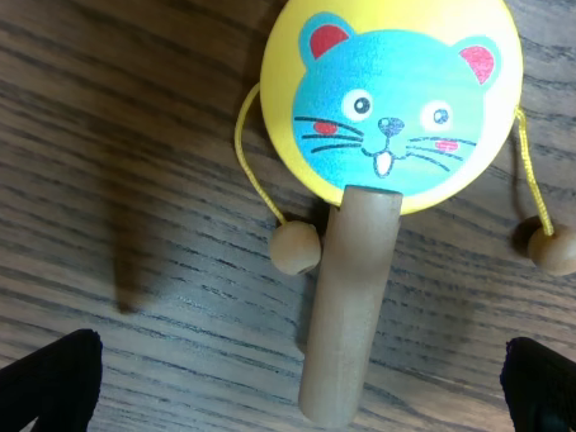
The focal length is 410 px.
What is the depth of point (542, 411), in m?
0.08
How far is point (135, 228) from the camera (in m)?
0.10
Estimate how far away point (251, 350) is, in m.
0.11
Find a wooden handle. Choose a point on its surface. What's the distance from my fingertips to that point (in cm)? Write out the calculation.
Where the fingertips would meet: pixel (300, 351), depth ≈ 9.5 cm
Wooden handle: pixel (363, 224), depth ≈ 8.3 cm
Forward = object depth − fingertip depth = 8.3 − 9.5 = -1.2 cm
Right of the fingertips ≈ 1.3 cm
Down from the fingertips ≈ -3.0 cm
Straight-line distance = √(forward² + right² + down²) = √((-1.2)² + 1.3² + (-3.0)²) = 3.5 cm
